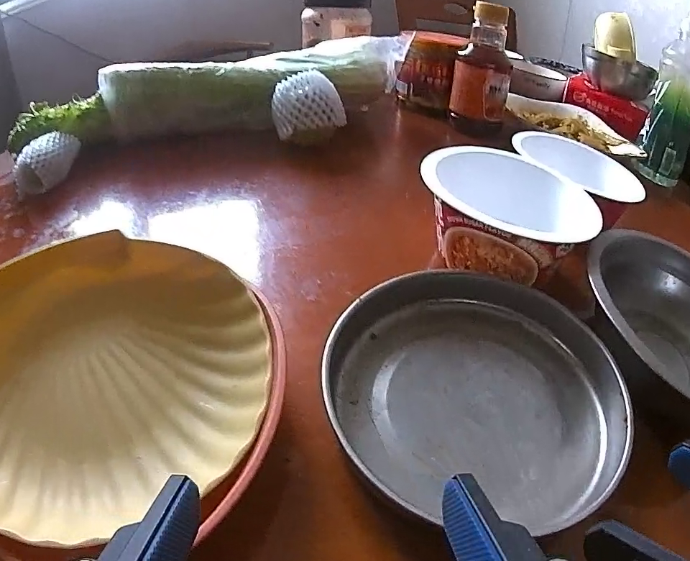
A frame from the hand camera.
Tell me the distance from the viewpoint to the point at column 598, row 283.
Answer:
19.1cm
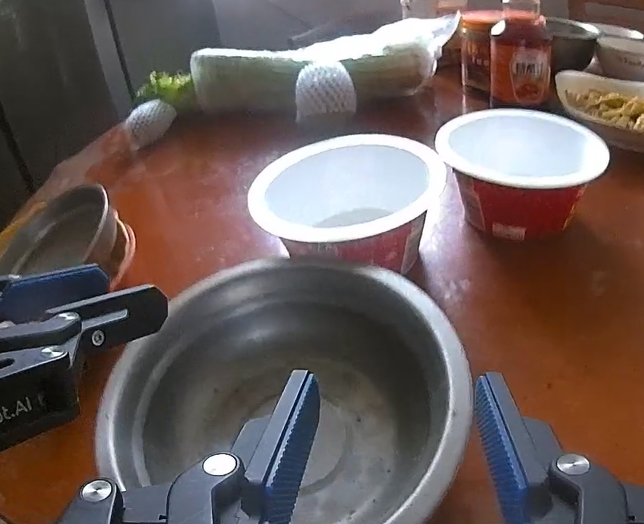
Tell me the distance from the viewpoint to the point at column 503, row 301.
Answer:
21.2cm
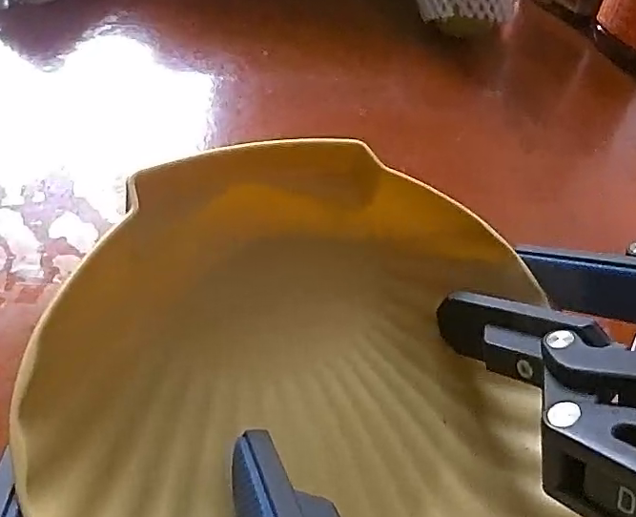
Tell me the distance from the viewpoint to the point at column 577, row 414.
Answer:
10.5cm
